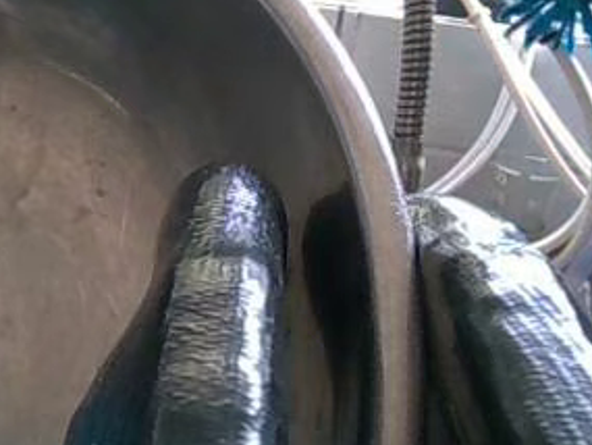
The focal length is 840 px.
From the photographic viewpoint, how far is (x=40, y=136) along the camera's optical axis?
0.148m

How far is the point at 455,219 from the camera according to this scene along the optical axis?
0.288 ft

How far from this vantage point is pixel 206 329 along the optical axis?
0.215 feet

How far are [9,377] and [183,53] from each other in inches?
2.34

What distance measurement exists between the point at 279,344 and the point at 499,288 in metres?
0.020

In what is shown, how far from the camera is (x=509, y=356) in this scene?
0.067m

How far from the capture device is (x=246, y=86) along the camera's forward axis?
0.397 feet

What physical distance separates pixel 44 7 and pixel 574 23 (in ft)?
0.849

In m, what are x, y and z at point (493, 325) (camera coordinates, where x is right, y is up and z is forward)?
(0.016, -0.008, 0.070)

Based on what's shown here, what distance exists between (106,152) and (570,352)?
3.78 inches

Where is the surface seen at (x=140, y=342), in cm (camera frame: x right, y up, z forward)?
(-1.3, -1.0, 6.6)

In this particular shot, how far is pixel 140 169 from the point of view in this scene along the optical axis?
0.457ft

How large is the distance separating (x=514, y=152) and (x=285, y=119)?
39.9 cm

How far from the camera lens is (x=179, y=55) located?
13.4 cm

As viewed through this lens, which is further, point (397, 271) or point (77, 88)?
point (77, 88)

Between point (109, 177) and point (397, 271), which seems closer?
point (397, 271)

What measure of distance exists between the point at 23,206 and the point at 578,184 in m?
0.338

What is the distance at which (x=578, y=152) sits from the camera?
425 mm

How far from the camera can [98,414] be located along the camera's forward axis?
6.2 centimetres

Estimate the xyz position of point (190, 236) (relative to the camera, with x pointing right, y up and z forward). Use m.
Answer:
(-0.010, -0.001, 0.079)
